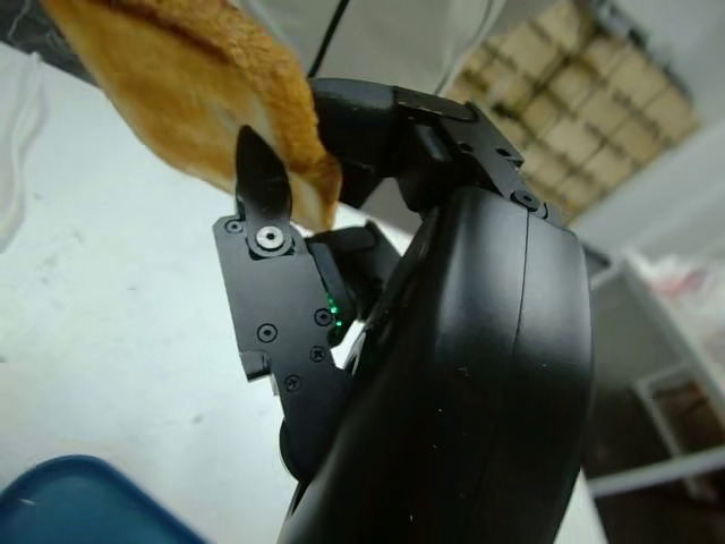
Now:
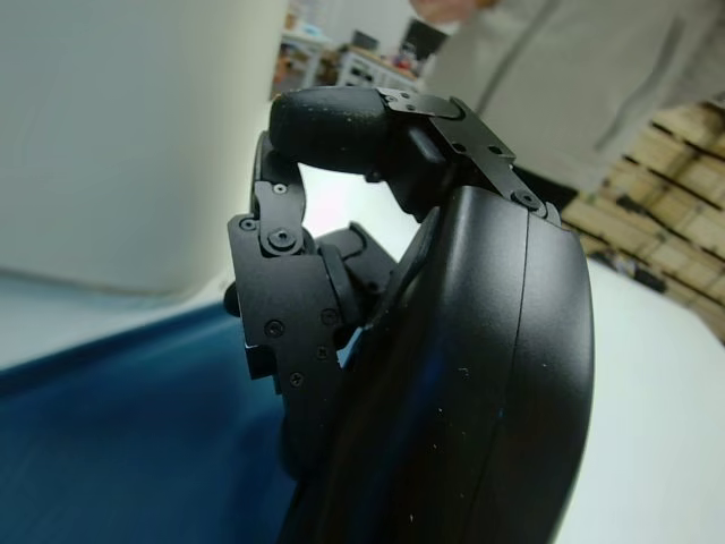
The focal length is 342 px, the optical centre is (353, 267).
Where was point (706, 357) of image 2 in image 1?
hidden
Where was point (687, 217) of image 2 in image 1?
[548, 123]
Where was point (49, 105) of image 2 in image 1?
out of view
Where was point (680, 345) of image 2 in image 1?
hidden
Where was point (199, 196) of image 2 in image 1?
out of view
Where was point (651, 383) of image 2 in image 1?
hidden
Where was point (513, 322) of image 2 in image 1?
on the gripper
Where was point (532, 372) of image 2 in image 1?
on the gripper
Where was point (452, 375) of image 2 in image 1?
on the gripper
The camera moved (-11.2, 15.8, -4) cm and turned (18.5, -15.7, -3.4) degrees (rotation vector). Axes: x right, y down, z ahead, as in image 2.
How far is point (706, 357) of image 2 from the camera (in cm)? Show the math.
Same point in image 1: hidden, so can't triangulate
Estimated depth ≈ 43.1 cm
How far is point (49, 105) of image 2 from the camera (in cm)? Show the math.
Same point in image 1: out of view, so can't triangulate
Estimated depth ≈ 12.6 cm
